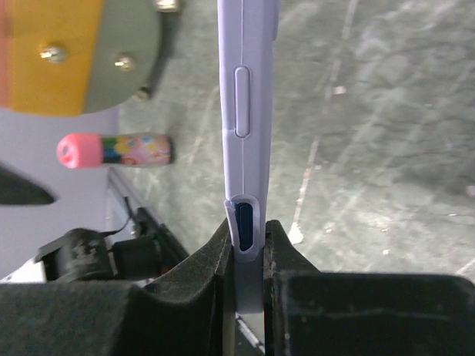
From where the picture was taken, the pink-capped bottle is about 39.3 centimeters away.
Edge to edge, the pink-capped bottle spans 3.6 centimeters.
